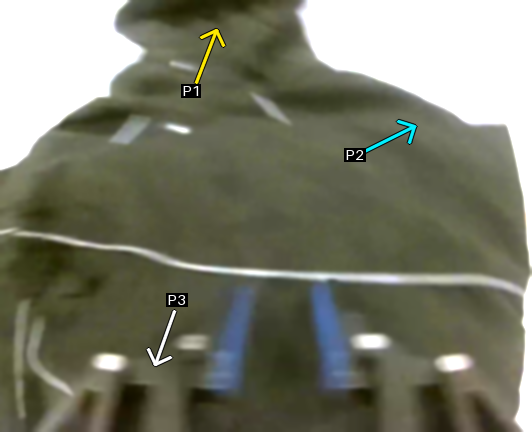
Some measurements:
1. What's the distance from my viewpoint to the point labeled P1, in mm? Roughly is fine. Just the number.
251
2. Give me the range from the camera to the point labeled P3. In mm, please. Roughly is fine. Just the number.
70
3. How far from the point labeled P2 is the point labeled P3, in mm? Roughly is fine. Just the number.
229
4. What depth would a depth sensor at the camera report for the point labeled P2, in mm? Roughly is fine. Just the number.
195
